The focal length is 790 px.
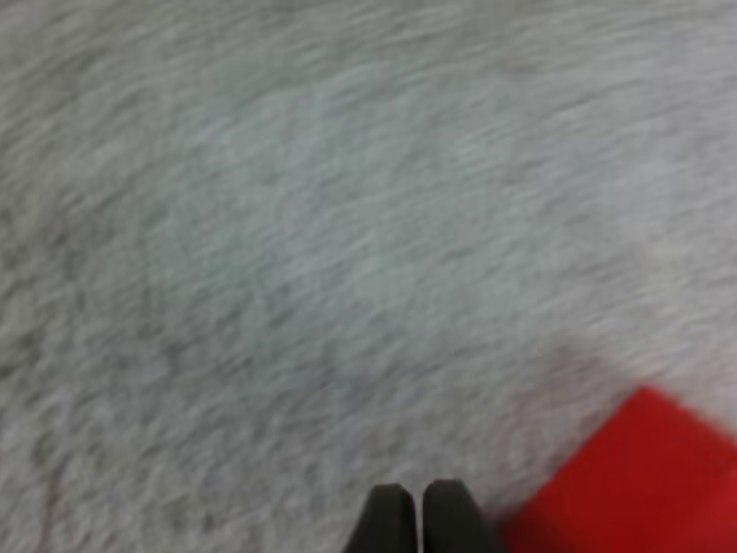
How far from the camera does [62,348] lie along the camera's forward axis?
0.132m

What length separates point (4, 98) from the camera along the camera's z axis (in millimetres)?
128

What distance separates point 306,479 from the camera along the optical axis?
13.4 cm

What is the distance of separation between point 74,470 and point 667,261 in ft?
0.343

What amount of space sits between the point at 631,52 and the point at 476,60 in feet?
0.081

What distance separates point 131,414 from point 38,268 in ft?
0.093

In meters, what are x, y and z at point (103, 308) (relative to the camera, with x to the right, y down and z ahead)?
(-0.043, 0.005, 0.131)

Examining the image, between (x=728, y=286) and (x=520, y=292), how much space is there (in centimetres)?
3.4

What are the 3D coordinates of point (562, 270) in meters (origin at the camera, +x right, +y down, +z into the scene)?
(0.032, -0.001, 0.130)

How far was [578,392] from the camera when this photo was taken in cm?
13.2

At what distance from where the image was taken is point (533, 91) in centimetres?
12.8

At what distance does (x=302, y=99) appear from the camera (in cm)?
12.8

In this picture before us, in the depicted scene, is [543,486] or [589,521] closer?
[589,521]

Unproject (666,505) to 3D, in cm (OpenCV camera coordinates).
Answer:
(3.8, 2.9, 10.0)

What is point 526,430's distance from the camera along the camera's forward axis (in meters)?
0.133

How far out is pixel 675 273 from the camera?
0.130m

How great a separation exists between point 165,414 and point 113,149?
0.044 metres

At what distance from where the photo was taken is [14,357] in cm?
13.2

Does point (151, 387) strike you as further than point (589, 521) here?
Yes
